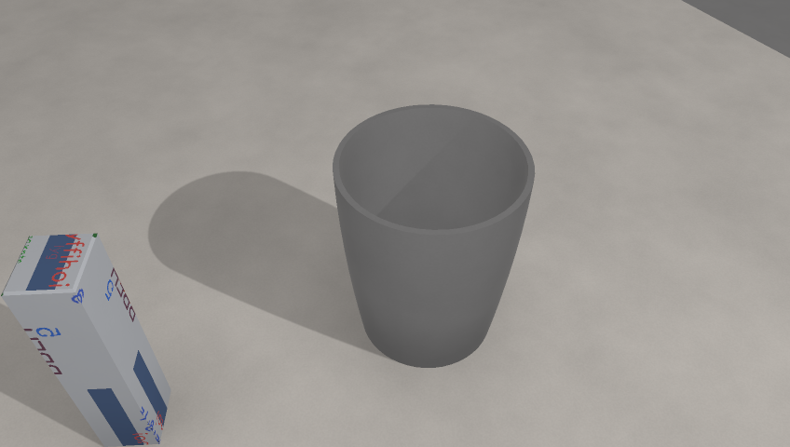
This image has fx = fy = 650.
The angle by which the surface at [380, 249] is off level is 88°.
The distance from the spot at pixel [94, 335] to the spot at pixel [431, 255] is 11 centimeters.
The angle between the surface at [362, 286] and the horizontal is 85°.
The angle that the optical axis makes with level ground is 45°.
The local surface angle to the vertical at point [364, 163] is 2°.
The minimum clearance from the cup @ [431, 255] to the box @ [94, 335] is 8 centimeters.
